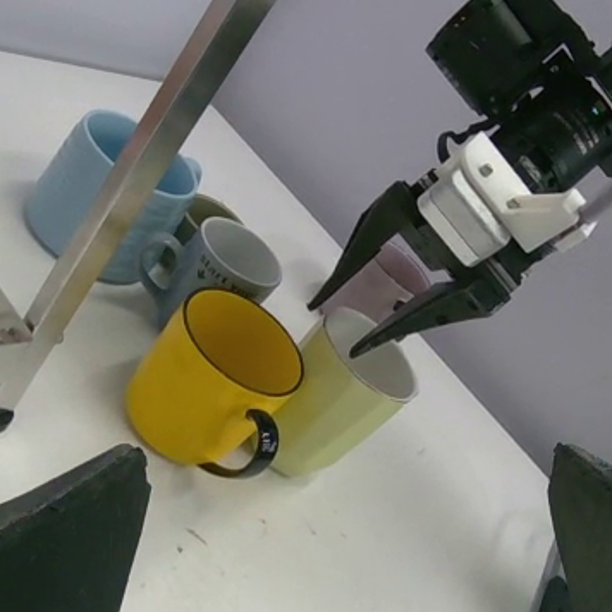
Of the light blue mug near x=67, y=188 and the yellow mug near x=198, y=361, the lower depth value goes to the yellow mug.
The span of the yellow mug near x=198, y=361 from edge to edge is 8.7 centimeters.
